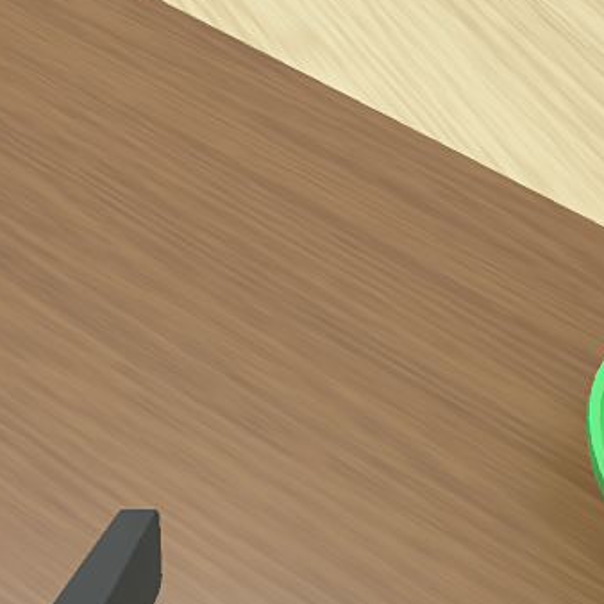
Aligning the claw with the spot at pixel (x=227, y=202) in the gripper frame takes 59mm to the left and 48mm up.
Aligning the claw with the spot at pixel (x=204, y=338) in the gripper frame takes 59mm to the left and 11mm up.
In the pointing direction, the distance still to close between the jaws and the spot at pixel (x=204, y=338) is 94mm.
